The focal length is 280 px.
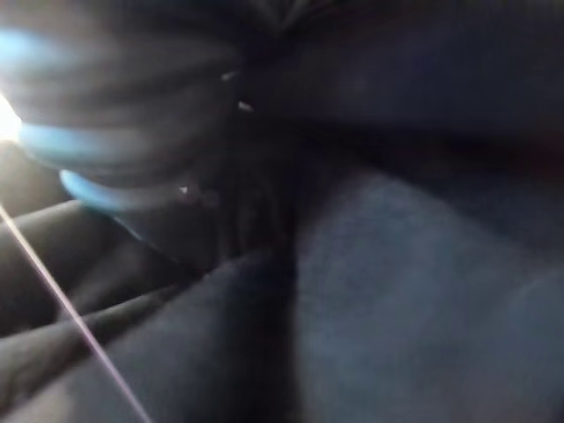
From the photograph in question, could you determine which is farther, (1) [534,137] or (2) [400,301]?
(2) [400,301]

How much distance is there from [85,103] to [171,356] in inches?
2.61

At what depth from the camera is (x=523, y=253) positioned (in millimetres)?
60

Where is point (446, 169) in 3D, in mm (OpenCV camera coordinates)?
(45, -14, 71)

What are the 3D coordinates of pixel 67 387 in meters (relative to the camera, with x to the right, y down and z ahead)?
(-0.065, 0.053, 0.091)

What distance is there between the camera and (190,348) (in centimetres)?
6.2

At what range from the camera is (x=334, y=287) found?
66 mm

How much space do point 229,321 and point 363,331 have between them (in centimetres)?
4.0

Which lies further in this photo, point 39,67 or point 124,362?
point 124,362

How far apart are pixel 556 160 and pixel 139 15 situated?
90mm

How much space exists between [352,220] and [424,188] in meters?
0.018

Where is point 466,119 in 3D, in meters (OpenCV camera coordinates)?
(0.052, -0.028, 0.073)

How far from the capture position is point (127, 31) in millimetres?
72

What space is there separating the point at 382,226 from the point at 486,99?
0.042m

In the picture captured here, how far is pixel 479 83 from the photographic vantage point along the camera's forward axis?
7.4 centimetres

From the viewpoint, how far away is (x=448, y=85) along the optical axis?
8.0 cm

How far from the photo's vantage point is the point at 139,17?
0.221 ft

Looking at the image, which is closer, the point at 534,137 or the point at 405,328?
the point at 534,137

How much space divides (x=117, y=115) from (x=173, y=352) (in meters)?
0.060

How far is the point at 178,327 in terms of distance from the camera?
0.071 m

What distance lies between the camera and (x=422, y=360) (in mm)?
71
